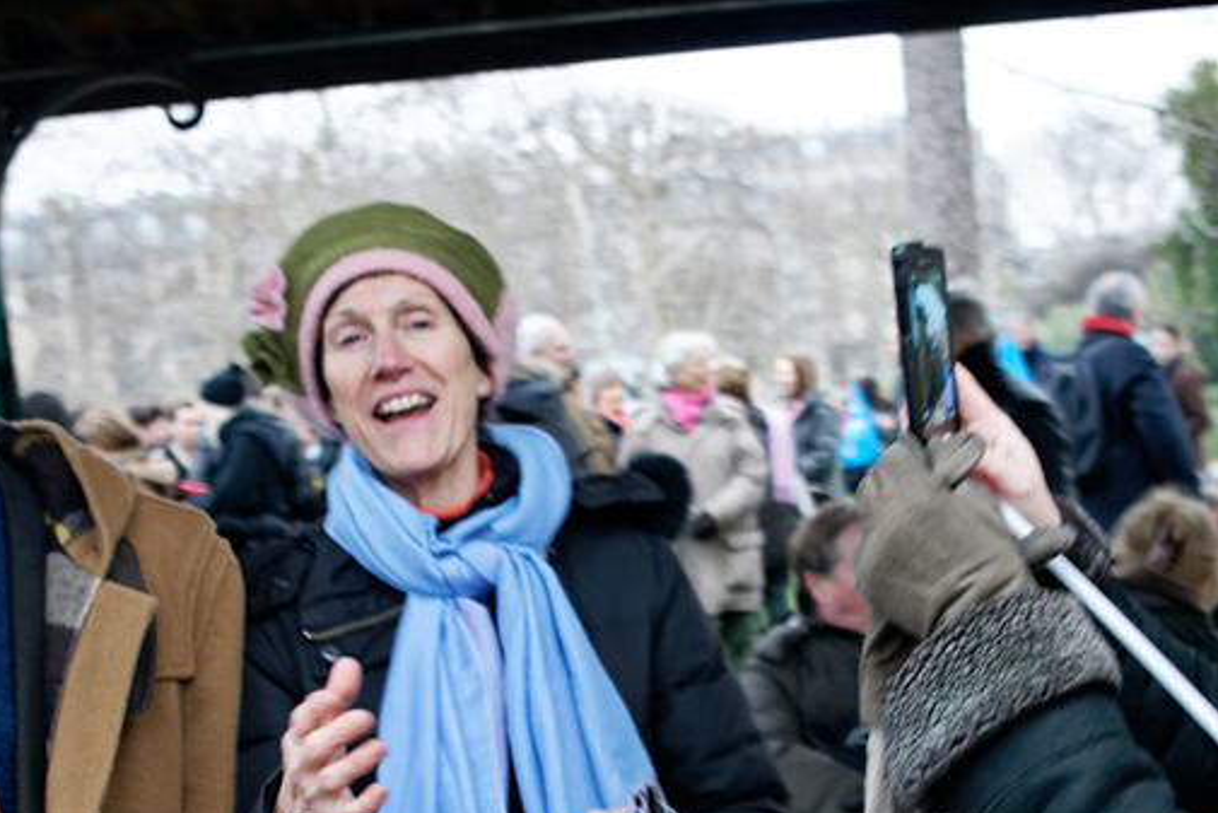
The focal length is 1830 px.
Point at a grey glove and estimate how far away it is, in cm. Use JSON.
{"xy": [927, 551], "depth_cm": 119.9}
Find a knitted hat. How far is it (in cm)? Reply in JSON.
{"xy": [353, 261], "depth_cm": 175.0}
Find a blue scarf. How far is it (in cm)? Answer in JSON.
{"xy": [464, 773], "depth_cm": 163.9}
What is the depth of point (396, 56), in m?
2.153
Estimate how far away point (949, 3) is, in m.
2.137
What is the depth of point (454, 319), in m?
1.787
